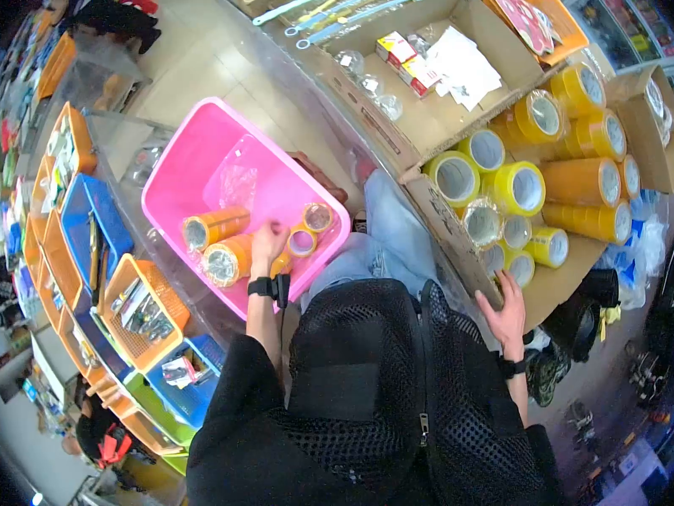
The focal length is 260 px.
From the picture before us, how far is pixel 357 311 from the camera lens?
0.382m

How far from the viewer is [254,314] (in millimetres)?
426

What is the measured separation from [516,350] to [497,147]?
1.230ft

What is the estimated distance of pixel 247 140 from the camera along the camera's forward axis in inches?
30.46

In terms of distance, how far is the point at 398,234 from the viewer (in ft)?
1.839

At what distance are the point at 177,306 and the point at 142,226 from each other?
83.7 centimetres

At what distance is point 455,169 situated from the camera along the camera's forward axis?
1.506 feet

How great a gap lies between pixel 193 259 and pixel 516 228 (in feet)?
2.472

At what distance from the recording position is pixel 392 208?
0.589 meters

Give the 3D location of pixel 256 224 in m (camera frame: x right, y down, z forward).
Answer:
(-0.278, -0.098, 0.865)

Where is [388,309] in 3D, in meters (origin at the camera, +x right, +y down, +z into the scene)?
(0.073, 0.080, 0.364)

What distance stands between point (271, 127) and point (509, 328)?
1386 millimetres

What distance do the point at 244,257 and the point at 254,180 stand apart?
33.9 centimetres

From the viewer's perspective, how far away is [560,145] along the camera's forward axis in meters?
0.360

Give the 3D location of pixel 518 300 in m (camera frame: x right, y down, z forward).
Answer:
(0.325, 0.086, 0.378)

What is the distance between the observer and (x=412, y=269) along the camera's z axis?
0.501m

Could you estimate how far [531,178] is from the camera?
1.218ft
